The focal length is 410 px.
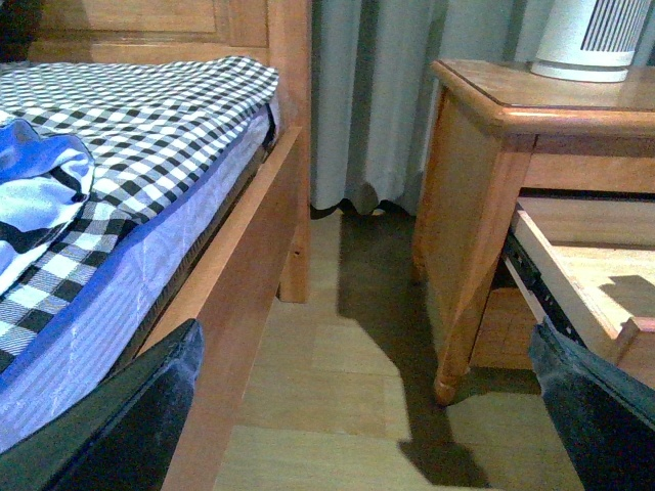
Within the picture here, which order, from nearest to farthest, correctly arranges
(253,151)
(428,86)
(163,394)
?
(163,394)
(253,151)
(428,86)

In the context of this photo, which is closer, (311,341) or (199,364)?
(199,364)

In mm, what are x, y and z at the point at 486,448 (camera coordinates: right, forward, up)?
(238, 604, -294)

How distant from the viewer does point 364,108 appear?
1.068 meters

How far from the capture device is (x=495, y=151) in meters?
0.444

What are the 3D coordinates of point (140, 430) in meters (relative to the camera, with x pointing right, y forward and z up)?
(-0.034, 0.075, -0.033)

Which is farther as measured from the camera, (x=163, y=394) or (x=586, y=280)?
(x=586, y=280)

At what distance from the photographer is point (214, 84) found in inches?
20.04

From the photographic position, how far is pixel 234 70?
0.553m

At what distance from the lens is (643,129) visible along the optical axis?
410 mm

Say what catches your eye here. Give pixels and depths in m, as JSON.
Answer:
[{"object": "floor", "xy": [338, 399], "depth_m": 0.675}]

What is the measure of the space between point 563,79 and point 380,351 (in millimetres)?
531

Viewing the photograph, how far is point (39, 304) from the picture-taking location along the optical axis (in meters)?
0.177

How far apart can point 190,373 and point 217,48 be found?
715 millimetres

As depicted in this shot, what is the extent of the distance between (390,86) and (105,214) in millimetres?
928

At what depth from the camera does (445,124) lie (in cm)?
67.3

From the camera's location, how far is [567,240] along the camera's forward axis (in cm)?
48.4

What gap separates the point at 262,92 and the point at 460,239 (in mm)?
326
